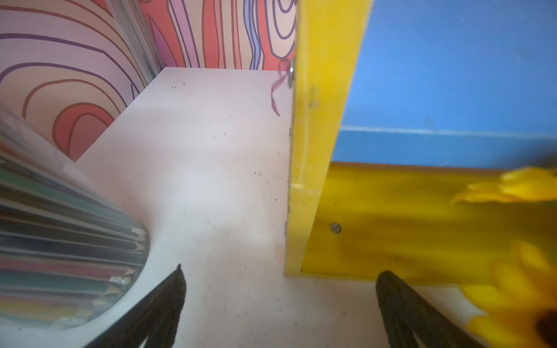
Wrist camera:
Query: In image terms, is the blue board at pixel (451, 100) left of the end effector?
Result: no
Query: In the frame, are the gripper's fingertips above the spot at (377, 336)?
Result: yes
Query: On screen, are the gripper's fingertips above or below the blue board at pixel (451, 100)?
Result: below
